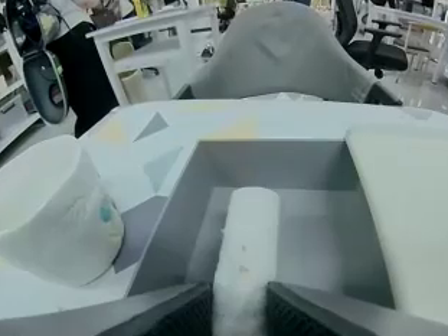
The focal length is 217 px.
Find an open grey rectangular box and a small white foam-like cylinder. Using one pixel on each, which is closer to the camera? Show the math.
Open grey rectangular box: at (176, 200), depth ≈ 15.4 cm
Small white foam-like cylinder: at (248, 242), depth ≈ 11.3 cm
Depths: 11.3 < 15.4
Answer: small white foam-like cylinder
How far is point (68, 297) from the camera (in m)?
0.14
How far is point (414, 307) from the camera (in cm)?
6.7
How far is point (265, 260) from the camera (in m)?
0.11
